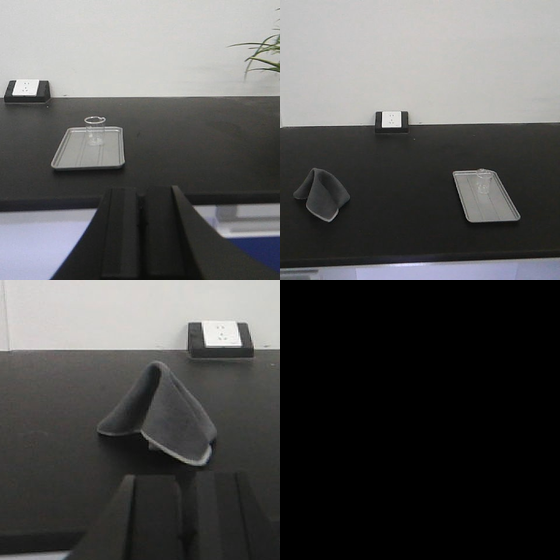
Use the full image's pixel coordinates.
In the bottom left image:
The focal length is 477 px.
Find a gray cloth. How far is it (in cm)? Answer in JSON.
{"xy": [165, 416], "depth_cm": 59.0}
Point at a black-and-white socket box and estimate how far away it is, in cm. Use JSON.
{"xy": [220, 339], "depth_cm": 109.9}
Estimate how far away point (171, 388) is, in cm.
59.9
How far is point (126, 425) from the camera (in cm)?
63.9
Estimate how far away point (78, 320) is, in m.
1.110
